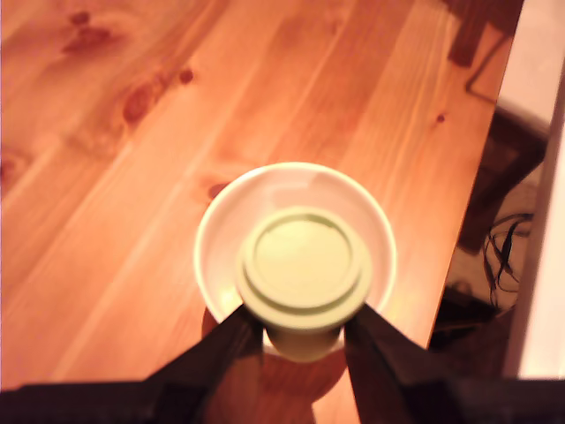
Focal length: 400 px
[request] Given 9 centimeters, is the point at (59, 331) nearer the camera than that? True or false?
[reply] false
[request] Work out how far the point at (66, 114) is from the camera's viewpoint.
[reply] The point at (66, 114) lies at roughly 28.3 centimeters from the camera.
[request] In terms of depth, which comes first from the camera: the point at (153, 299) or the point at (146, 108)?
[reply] Between the point at (153, 299) and the point at (146, 108), the one more in the foreground is the point at (153, 299).
